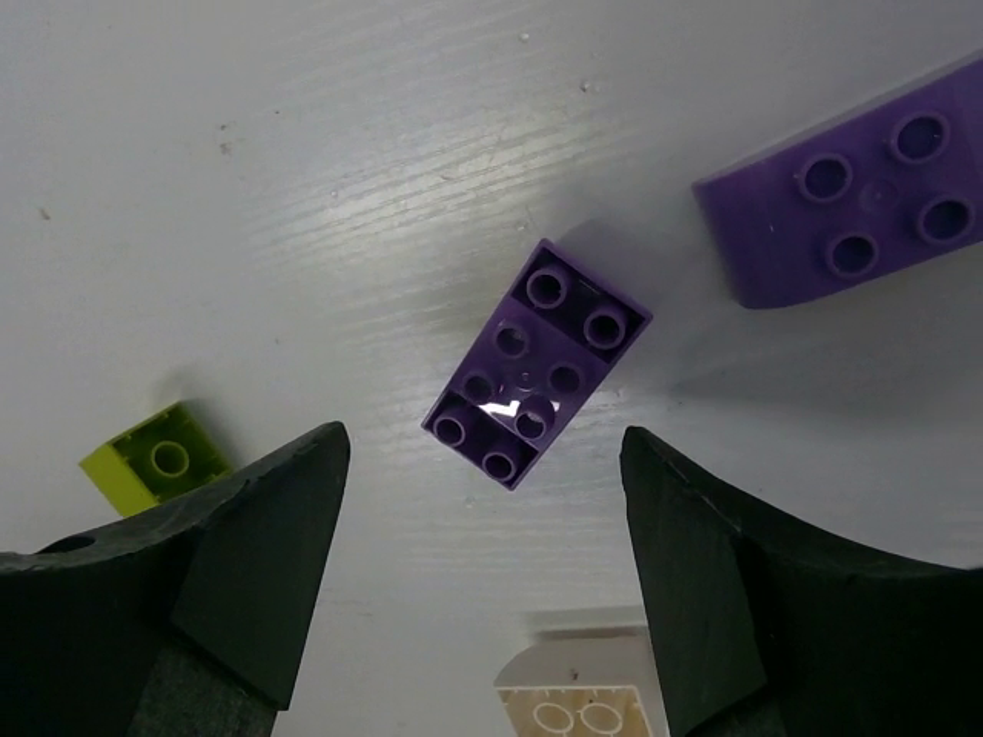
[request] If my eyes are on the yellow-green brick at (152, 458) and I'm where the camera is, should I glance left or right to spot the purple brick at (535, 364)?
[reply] Right.
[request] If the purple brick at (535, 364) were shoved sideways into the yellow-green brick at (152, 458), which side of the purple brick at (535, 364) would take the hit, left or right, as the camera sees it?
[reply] Left.
